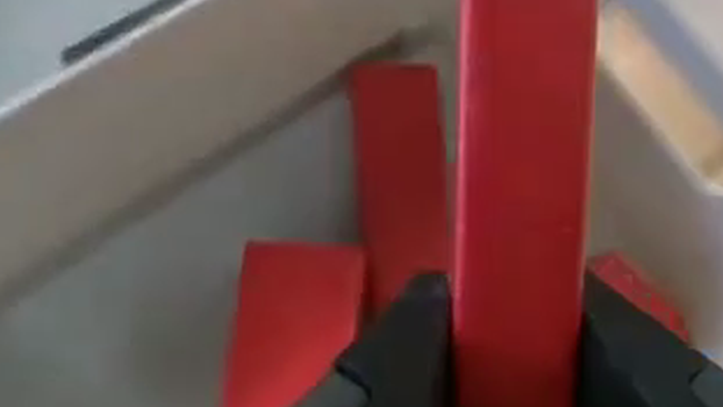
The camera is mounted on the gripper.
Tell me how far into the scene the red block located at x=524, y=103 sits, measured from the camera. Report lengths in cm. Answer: ~8.0 centimetres
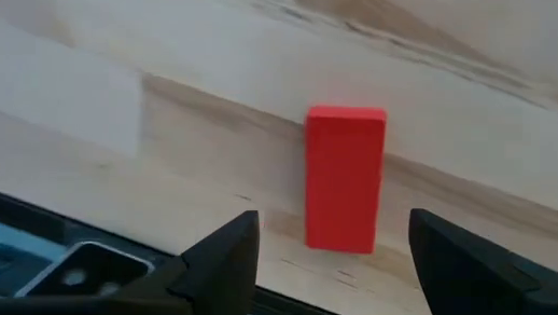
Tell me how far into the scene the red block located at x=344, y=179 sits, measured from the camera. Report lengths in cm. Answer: ~13.4 centimetres
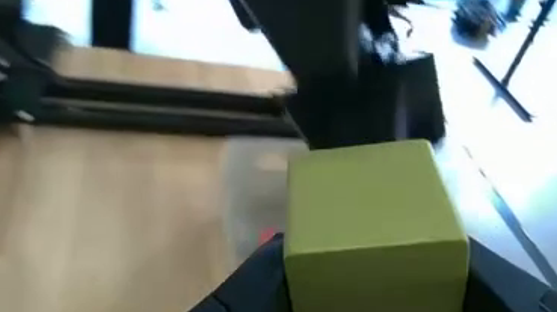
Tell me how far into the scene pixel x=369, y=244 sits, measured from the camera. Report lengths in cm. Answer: ~8.0 centimetres
